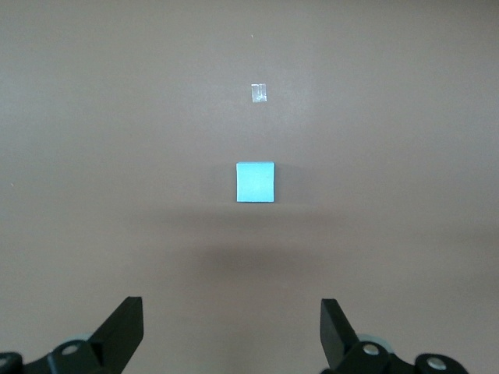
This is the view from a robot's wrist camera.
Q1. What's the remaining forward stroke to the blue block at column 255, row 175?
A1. about 33.5 centimeters

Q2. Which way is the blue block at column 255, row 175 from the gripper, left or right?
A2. right

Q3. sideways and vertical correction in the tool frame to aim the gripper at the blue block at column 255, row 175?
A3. 1.5 centimeters to the right / 5.7 centimeters up

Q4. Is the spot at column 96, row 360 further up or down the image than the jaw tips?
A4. down

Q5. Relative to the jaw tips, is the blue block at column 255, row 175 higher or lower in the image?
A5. higher

